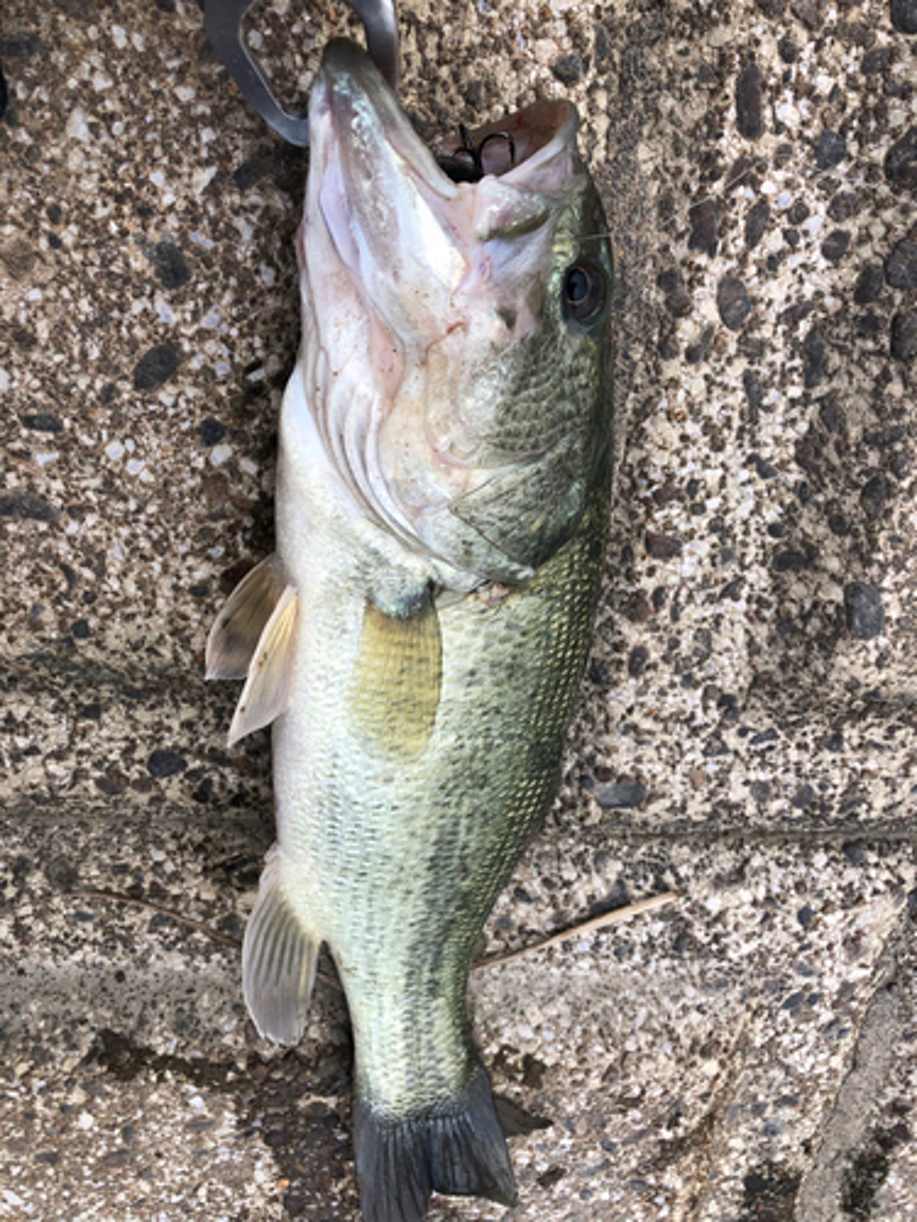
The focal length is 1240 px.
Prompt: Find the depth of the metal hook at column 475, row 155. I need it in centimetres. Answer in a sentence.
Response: Along the camera's viewing axis, the metal hook at column 475, row 155 is 38.2 centimetres out.

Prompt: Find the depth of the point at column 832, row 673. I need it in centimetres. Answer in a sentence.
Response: Along the camera's viewing axis, the point at column 832, row 673 is 50.0 centimetres out.

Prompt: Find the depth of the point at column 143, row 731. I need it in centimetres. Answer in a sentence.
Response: Along the camera's viewing axis, the point at column 143, row 731 is 49.2 centimetres out.

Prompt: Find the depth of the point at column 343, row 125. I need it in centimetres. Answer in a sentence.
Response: Along the camera's viewing axis, the point at column 343, row 125 is 35.8 centimetres out.

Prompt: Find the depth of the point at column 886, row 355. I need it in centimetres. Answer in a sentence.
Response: Along the camera's viewing axis, the point at column 886, row 355 is 47.9 centimetres out.

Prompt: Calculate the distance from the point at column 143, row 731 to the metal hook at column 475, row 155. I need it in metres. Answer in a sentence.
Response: From the point at column 143, row 731 to the metal hook at column 475, row 155 it is 0.254 metres.

